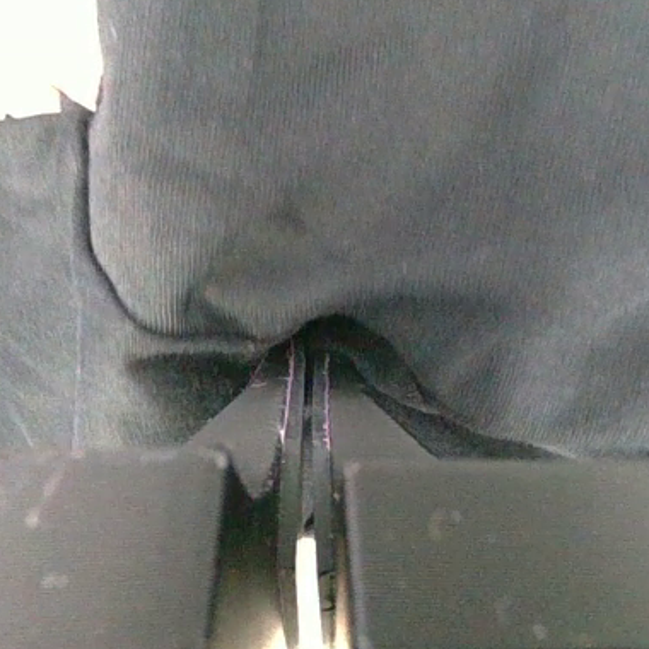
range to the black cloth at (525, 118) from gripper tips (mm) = 67
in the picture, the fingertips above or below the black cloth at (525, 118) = below
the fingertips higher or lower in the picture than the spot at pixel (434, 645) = higher
